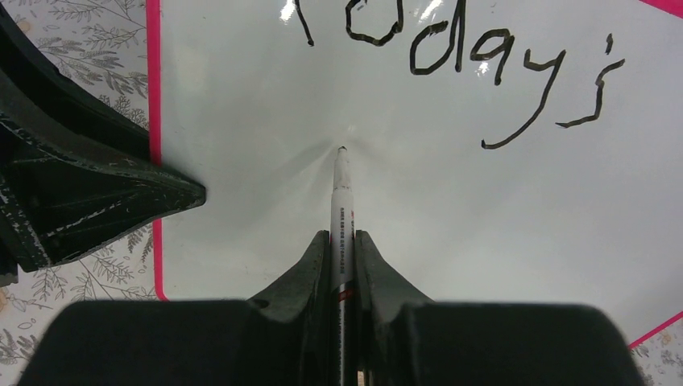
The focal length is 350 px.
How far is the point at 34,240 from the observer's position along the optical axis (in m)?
0.14

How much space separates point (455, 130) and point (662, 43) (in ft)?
0.32

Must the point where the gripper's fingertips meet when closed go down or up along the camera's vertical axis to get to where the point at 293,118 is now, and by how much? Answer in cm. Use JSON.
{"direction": "up", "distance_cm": 5.9}

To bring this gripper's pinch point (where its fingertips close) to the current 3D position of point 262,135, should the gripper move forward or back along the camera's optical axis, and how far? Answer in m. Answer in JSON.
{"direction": "forward", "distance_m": 0.036}

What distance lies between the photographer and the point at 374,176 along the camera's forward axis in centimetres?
20.2

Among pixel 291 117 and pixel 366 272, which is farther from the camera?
pixel 291 117

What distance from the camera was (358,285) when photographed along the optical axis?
0.10m

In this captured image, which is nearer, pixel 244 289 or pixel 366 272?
pixel 366 272

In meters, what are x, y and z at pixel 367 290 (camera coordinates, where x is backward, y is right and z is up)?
(-0.085, 0.006, -0.023)

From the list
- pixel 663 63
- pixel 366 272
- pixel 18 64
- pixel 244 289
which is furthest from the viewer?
pixel 244 289

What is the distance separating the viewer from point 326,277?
107 millimetres

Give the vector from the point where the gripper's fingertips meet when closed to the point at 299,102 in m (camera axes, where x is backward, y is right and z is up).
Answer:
(-0.025, -0.022, 0.066)

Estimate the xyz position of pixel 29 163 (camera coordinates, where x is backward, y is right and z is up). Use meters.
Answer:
(-0.129, -0.118, 0.013)

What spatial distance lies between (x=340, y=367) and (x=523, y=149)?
0.16 m

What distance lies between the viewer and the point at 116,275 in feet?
0.95

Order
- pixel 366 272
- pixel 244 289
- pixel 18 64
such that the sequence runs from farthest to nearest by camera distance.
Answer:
pixel 244 289 → pixel 18 64 → pixel 366 272

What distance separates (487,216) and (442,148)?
0.202 feet

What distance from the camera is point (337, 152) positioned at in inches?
7.55

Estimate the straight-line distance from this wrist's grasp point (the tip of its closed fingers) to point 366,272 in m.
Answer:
0.05

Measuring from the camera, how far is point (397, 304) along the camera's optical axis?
0.246 feet

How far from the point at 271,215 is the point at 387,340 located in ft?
0.60

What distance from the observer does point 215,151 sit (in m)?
0.19

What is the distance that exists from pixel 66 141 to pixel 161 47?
5.8 cm

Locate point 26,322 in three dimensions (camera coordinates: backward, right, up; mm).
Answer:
(-272, -251, -99)

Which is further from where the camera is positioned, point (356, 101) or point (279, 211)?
point (279, 211)

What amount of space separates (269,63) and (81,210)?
4.35 inches

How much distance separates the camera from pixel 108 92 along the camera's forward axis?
30.6 cm
